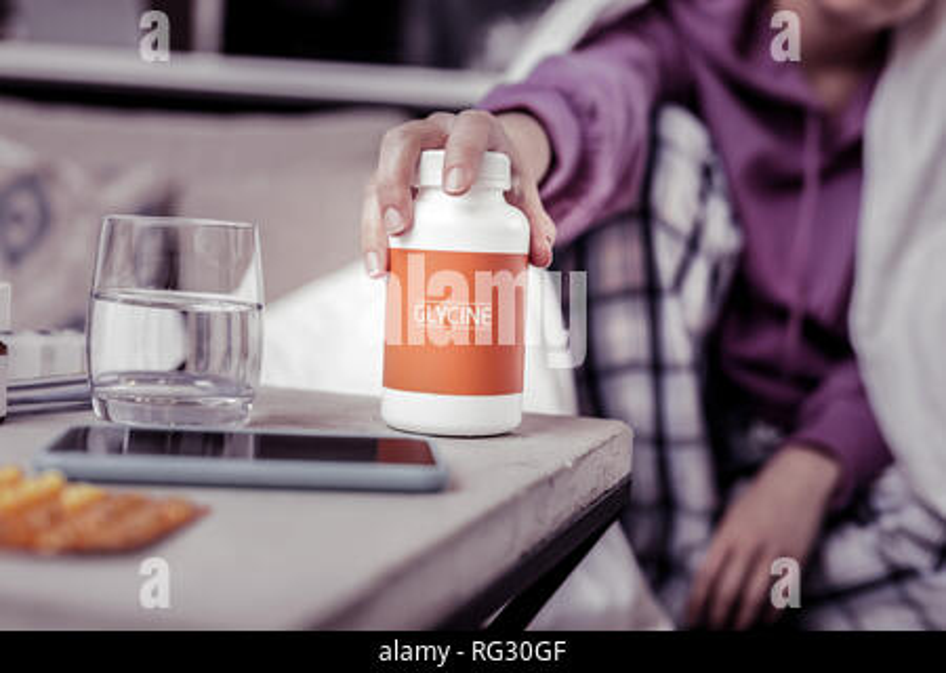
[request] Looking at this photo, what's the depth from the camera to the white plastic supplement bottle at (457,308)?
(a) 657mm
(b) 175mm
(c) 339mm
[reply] (a)
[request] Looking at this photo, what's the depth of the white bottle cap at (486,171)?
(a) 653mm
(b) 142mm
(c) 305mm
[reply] (a)
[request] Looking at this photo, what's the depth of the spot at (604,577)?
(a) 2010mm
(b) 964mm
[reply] (b)
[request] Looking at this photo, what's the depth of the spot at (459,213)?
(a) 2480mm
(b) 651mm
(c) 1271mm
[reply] (b)
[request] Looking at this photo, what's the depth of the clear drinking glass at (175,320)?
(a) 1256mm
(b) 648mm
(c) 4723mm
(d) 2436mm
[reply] (b)
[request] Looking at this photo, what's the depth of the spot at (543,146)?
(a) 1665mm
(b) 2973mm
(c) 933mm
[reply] (c)
